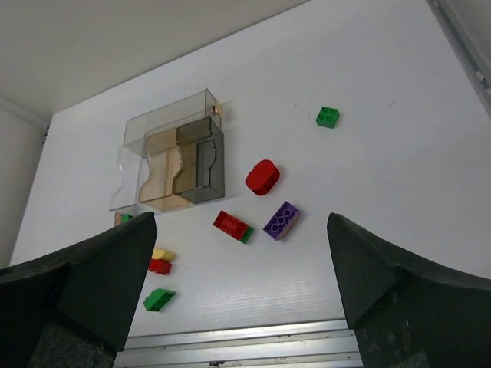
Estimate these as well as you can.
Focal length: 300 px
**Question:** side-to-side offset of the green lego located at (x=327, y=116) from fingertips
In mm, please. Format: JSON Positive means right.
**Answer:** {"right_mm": 140}

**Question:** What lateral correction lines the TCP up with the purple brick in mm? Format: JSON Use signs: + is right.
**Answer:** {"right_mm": 49}

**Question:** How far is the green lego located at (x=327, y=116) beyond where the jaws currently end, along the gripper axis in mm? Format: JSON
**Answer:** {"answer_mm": 361}

